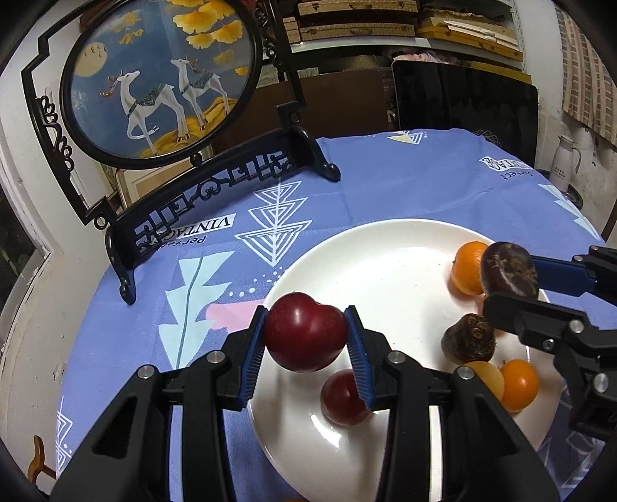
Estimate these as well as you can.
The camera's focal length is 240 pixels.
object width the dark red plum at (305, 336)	1.5 in
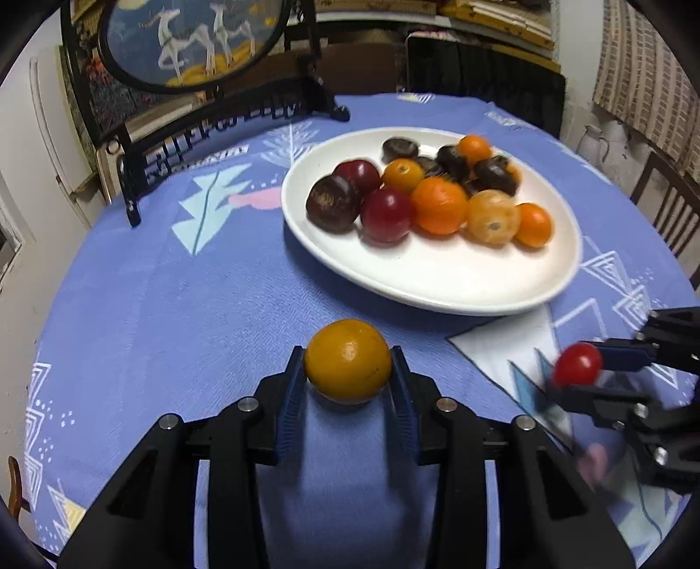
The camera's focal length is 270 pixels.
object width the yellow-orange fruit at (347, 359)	1.4 in
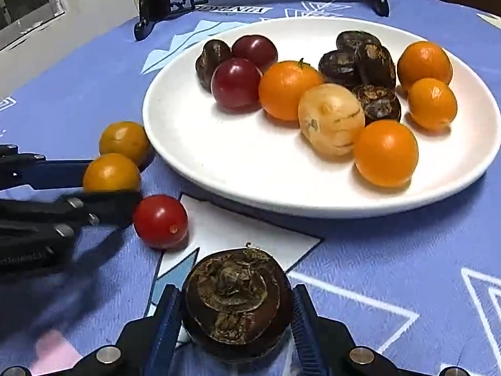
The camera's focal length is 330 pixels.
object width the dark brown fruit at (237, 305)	1.5 in
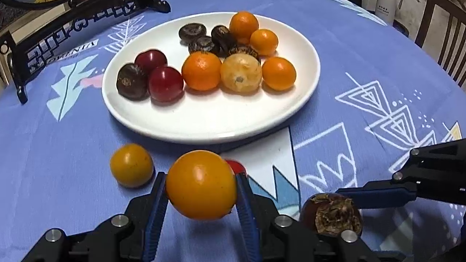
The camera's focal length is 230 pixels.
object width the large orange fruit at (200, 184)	1.4 in
